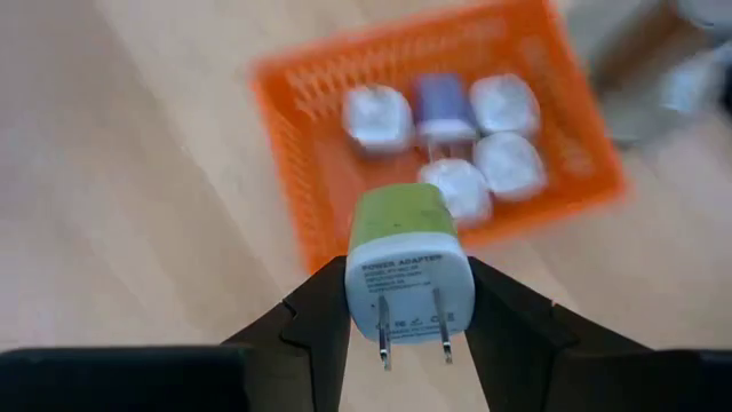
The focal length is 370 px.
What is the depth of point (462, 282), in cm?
8.4
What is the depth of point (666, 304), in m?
0.227
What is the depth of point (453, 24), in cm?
19.0
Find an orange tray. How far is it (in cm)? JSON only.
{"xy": [478, 40], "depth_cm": 20.2}
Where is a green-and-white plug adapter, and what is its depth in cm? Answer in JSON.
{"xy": [410, 286], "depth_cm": 8.5}
